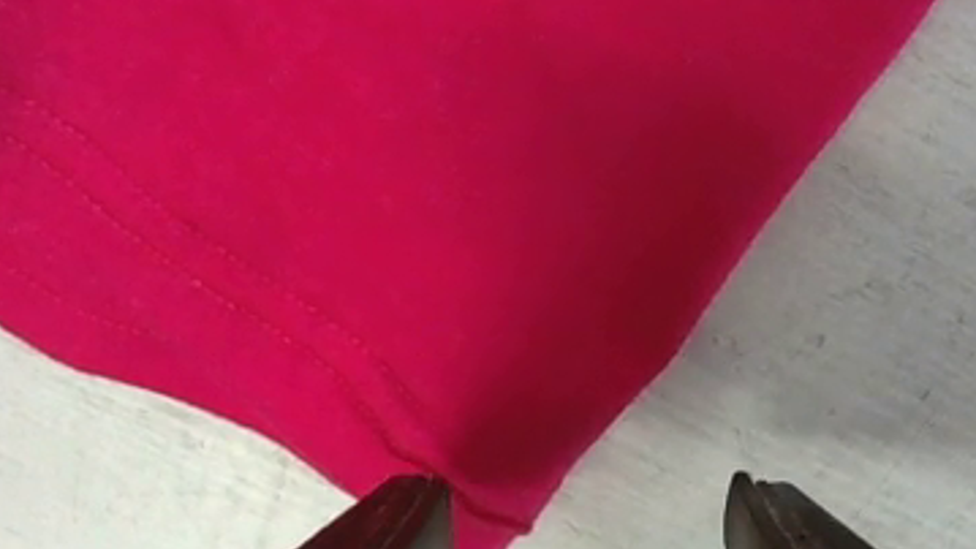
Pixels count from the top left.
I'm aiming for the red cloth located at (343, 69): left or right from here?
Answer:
left
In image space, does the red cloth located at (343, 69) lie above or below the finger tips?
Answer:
above
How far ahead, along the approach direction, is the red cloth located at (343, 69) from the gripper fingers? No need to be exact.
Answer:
4 centimetres
